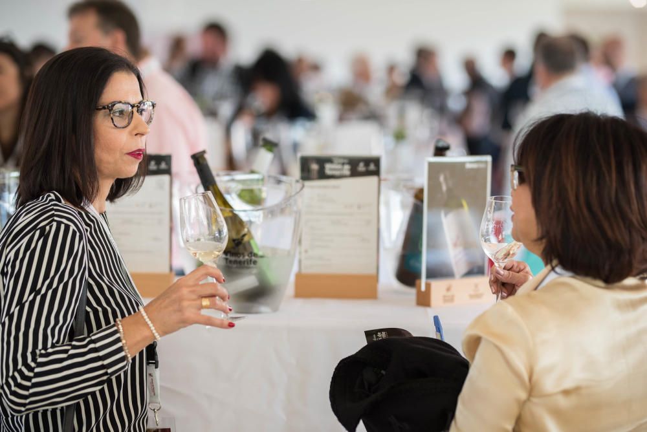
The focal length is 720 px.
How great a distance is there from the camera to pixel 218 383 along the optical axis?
1.59 meters

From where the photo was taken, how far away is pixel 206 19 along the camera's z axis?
1028cm

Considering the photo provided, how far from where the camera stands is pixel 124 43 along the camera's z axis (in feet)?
9.78

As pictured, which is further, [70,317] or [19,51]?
[19,51]

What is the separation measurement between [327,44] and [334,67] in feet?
1.17

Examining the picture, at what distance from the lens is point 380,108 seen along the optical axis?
24.4 feet

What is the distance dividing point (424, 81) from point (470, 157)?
701 cm

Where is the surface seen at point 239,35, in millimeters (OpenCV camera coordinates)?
(-1216, -2615, 10430)

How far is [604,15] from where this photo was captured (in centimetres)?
1262

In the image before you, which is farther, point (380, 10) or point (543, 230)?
point (380, 10)

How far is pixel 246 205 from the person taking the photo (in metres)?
1.80

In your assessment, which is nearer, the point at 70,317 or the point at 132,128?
the point at 70,317

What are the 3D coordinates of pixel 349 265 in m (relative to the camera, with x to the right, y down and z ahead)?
(0.07, 0.12, 1.81)

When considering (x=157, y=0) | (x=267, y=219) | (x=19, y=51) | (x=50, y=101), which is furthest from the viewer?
(x=157, y=0)

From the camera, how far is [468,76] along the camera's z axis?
8727 millimetres

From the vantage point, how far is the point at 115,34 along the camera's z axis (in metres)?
2.96

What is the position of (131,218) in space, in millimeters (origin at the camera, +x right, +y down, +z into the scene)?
(-485, 7, 1812)

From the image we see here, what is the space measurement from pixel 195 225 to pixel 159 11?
30.3 feet

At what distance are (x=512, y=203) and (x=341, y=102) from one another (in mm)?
5255

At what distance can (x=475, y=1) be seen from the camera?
10.8 meters

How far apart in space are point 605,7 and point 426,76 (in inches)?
223

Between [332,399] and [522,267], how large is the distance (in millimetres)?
493

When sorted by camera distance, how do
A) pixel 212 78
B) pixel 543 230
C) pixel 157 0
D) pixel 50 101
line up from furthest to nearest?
pixel 157 0
pixel 212 78
pixel 50 101
pixel 543 230
